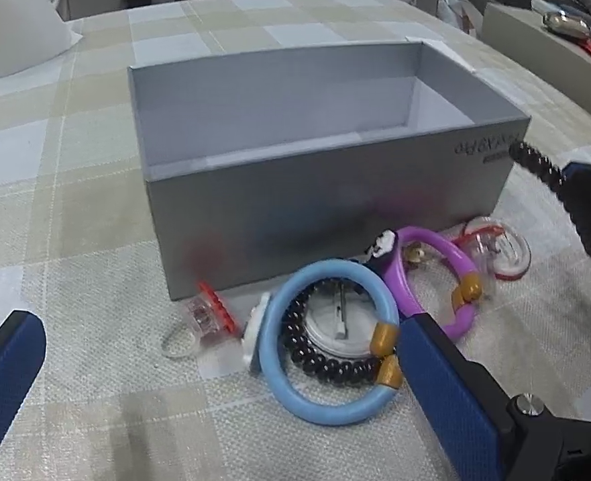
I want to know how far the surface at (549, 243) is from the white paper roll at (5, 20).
~47.9 cm.
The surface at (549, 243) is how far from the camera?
~21.1 cm.
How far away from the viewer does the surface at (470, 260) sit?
~17.9 cm.
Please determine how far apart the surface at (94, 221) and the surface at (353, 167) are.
~13.1 cm.
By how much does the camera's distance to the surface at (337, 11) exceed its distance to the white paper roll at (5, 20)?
~20.0 cm.
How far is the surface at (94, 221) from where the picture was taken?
~19.2 cm.
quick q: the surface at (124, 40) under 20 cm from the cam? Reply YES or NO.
NO.
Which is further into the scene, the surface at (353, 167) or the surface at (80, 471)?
The surface at (353, 167).
